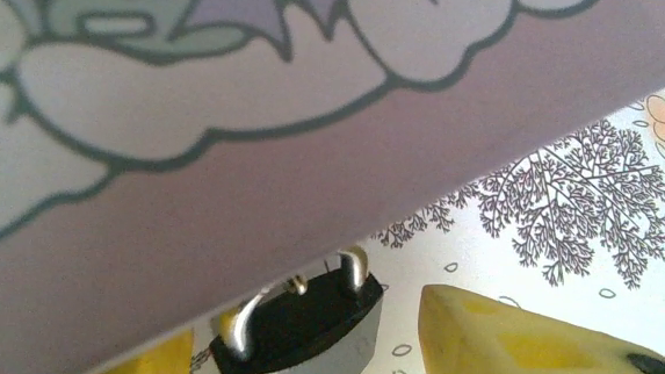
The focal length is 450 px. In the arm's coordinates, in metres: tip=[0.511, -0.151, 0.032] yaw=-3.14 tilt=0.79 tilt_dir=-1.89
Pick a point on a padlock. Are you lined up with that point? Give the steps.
Padlock: at (300, 343)
Going straight down, the gripper lands at: (306, 311)
Gap right in the image ≈ -0.003 m
Gap up in the image ≈ -0.005 m
Image right, in the arm's axes = (cos(yaw), sin(yaw)) = (cos(-3.14), sin(-3.14)) = (-1.000, -0.002)
Image up, in the arm's axes = (-sin(yaw), cos(yaw)) = (0.002, -1.000)
Move = gap right × image right + gap up × image up = -0.003 × (-1.000, -0.002) + (-0.005) × (0.002, -1.000) = (0.003, 0.005) m
New position = tip + move = (0.511, -0.151) + (0.003, 0.005) = (0.514, -0.146) m
Length of the move = √(0.003² + 0.005²) = 0.006 m
Lined up (within 0.02 m)? 0.006 < 0.02, so yes
